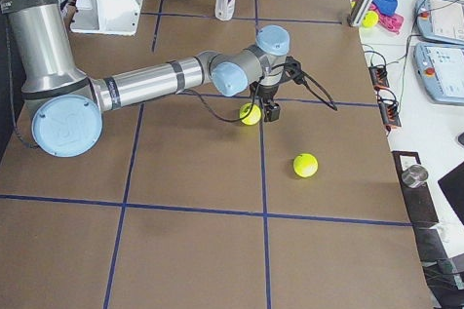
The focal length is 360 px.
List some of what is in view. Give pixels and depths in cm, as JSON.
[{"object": "small metal cup", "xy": [416, 175], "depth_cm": 108.4}, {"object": "blue cloth", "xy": [386, 2], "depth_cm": 164.8}]
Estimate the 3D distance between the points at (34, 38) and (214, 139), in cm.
67.4
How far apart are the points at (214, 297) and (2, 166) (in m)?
0.721
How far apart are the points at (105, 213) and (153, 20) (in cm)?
78.8
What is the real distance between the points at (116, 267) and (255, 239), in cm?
37.3
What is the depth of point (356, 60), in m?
1.334
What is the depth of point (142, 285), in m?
0.906
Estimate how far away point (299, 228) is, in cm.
98.3
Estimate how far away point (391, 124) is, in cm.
127.0
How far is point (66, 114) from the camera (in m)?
0.613
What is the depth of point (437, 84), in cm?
135.9
